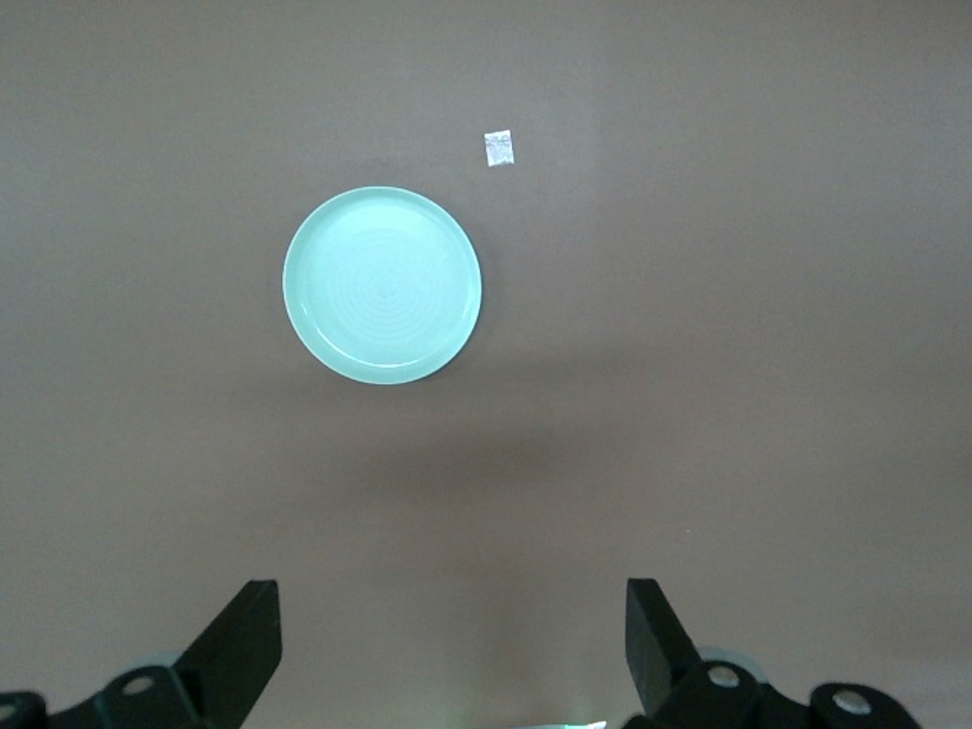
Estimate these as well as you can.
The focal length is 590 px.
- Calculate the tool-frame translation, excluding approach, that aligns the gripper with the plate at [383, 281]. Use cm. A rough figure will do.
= left 9, up 11
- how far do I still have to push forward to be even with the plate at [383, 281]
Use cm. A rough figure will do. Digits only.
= 41
